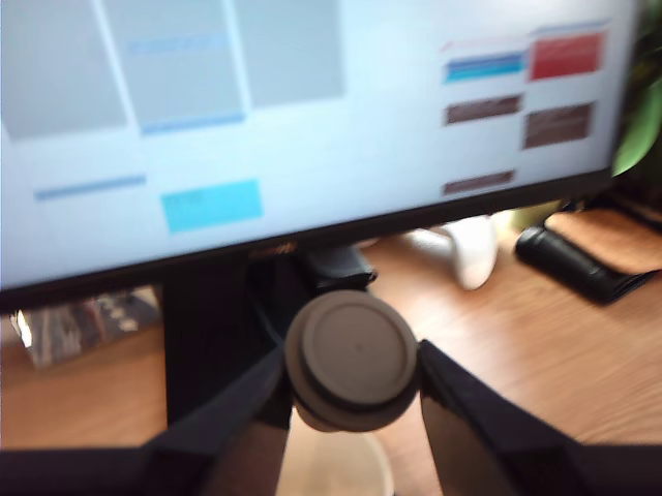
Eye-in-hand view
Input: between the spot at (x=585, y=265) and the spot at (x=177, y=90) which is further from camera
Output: The spot at (x=585, y=265).
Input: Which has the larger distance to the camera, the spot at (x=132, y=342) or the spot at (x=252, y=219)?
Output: The spot at (x=132, y=342).
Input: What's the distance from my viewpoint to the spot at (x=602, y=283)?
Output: 39.6 cm.
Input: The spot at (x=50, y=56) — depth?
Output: 23.3 cm.
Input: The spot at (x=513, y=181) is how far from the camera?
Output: 34.9 cm.
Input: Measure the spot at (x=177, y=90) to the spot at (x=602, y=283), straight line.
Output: 36.0 cm.
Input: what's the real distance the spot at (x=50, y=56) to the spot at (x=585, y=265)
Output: 41.4 cm.
